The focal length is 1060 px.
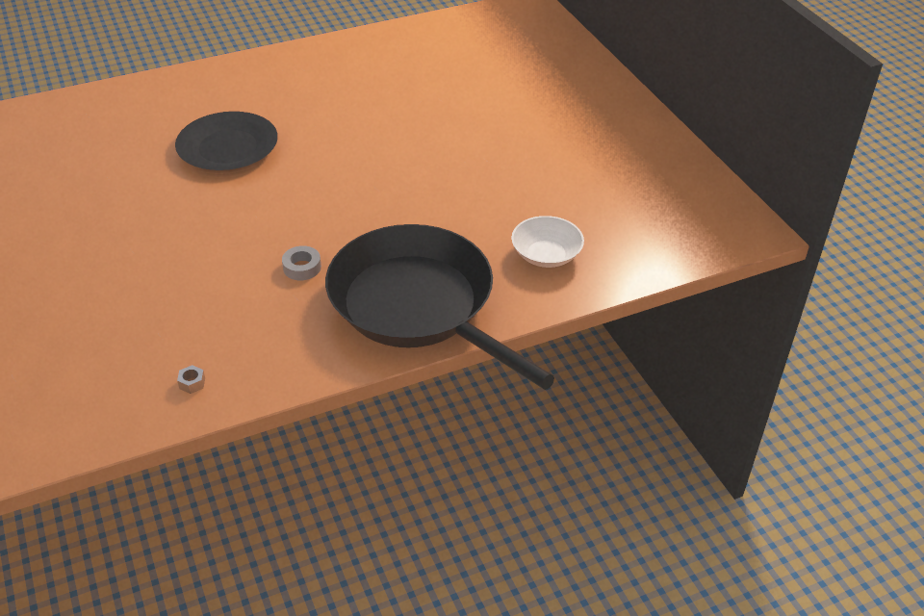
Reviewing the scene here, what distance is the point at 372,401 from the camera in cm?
226.9

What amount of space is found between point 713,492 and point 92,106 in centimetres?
138.5

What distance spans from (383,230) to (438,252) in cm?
8.9

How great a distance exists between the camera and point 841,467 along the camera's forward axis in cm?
215.4

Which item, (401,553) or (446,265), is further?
(401,553)

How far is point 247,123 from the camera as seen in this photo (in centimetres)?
185.4

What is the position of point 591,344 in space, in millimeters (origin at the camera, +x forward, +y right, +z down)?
(2398, 292, 81)

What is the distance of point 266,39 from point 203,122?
1.59 m

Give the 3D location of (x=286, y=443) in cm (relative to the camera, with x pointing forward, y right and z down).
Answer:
(218.6, -36.1, 27.8)

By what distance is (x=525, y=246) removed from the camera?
1629 mm

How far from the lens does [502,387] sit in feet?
7.55

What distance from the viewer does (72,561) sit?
6.499 ft

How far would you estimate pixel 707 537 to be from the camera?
2031mm

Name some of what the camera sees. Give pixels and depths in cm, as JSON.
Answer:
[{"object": "pan", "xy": [419, 291], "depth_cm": 156.1}, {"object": "nut", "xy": [189, 374], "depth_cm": 143.4}]

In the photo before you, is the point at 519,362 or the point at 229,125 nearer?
the point at 519,362

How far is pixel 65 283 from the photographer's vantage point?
5.159ft

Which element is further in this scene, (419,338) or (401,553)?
(401,553)

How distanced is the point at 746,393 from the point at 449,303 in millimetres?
689
